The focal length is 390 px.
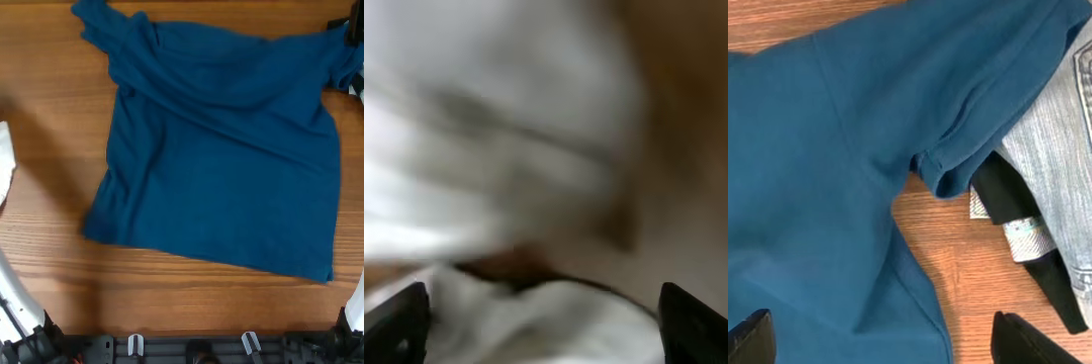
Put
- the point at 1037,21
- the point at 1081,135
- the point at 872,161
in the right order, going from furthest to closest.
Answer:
the point at 872,161 → the point at 1081,135 → the point at 1037,21

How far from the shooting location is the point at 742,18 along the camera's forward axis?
29.6 cm

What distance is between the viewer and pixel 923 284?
0.292 metres

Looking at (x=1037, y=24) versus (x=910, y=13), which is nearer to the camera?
(x=1037, y=24)

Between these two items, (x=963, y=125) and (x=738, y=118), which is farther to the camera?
(x=738, y=118)

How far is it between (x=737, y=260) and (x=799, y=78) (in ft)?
0.461

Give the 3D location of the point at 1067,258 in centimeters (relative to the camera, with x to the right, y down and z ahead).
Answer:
(9.5, 4.6, 23.8)

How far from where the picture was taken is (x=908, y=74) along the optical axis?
9.05 inches

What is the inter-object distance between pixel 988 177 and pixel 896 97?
0.078 metres

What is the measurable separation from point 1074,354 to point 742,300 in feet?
0.875

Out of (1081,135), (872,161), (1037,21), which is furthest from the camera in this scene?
(872,161)

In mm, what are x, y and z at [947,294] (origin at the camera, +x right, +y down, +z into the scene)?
(29, 89, 304)

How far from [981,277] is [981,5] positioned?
19.2 centimetres

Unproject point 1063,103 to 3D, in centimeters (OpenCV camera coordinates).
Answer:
(8.9, -4.5, 22.8)

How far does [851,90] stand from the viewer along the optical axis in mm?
251

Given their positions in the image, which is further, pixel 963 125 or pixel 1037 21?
pixel 963 125

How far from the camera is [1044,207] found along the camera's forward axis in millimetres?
232

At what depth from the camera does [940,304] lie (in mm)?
305

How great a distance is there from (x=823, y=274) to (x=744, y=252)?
0.062 meters

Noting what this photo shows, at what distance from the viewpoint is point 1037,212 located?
24.9cm

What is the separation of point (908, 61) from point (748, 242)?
0.562 ft

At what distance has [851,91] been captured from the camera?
25.2 cm

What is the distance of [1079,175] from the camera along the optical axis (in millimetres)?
227
